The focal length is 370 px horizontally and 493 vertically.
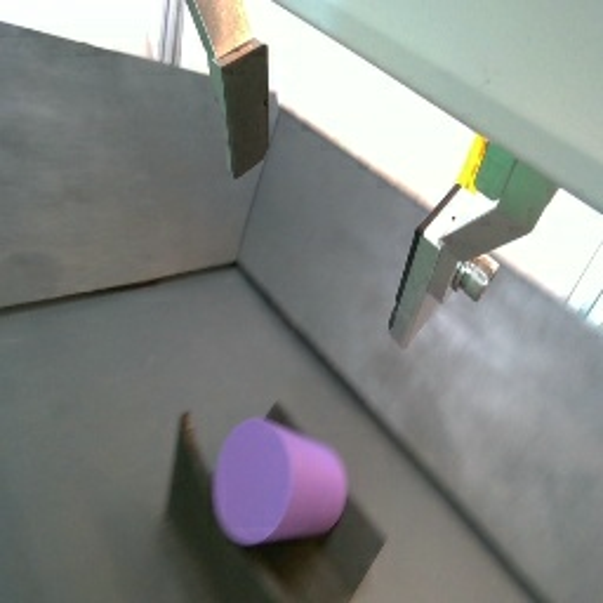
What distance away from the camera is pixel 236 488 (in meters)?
0.206

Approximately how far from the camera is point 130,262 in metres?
0.416

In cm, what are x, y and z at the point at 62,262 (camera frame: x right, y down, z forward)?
(-23.3, -3.1, 36.8)

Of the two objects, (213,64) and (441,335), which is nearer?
(213,64)

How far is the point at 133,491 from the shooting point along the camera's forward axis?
0.883ft

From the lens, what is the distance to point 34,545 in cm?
22.7

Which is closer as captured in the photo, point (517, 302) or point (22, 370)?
point (22, 370)

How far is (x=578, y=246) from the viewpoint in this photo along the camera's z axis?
17.89 inches

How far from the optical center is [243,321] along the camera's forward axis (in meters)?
0.452

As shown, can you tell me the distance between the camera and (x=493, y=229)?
9.3 centimetres

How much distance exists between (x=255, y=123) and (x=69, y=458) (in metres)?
0.235

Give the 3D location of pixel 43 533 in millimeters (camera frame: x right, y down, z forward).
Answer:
(-160, 110, 232)

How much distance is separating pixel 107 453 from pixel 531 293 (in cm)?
43.5

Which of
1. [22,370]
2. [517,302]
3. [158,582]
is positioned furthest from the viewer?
[517,302]

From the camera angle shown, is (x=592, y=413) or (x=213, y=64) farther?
(x=592, y=413)

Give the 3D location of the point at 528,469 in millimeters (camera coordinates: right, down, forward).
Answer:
(224, 119, 348)

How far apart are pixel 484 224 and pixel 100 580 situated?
25.7cm

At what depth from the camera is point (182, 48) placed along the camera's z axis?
35.00 inches

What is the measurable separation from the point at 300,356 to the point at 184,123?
273 mm

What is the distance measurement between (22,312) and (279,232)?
1.000 ft

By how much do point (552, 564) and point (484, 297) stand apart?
0.659 ft

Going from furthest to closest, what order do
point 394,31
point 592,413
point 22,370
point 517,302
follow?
1. point 517,302
2. point 592,413
3. point 22,370
4. point 394,31

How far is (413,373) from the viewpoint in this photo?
407 millimetres
